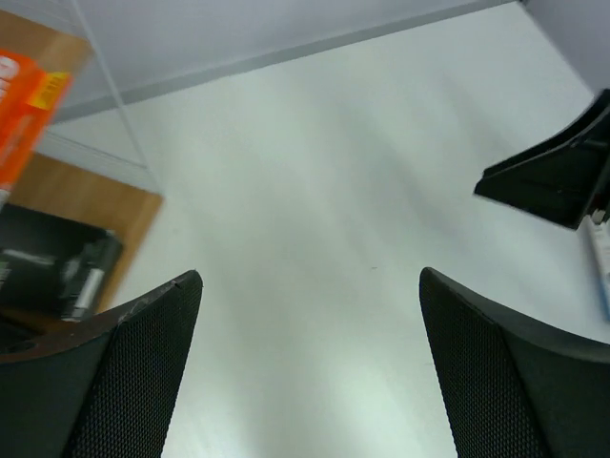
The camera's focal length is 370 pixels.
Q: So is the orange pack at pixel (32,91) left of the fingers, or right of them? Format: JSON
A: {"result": "left"}
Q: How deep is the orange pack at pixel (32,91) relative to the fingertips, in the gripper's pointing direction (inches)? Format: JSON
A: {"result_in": 4.5}
